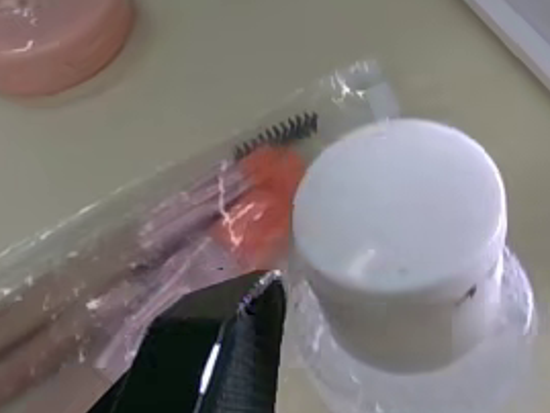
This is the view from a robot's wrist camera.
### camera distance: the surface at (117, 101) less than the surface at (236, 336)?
no

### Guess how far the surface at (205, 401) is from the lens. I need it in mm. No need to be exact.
approx. 75 mm

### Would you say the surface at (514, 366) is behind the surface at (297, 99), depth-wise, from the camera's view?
no

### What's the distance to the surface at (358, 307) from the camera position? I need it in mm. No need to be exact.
approx. 84 mm

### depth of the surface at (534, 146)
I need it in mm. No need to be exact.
approx. 213 mm

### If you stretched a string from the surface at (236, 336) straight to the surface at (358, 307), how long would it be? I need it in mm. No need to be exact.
approx. 15 mm

